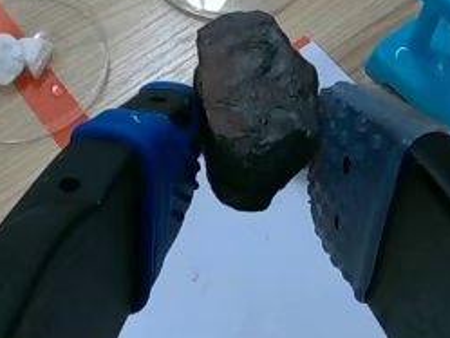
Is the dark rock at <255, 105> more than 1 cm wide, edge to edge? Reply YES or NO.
YES
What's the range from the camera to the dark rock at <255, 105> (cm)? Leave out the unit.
14.0
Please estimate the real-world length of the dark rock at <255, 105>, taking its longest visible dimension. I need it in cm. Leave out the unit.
4.0
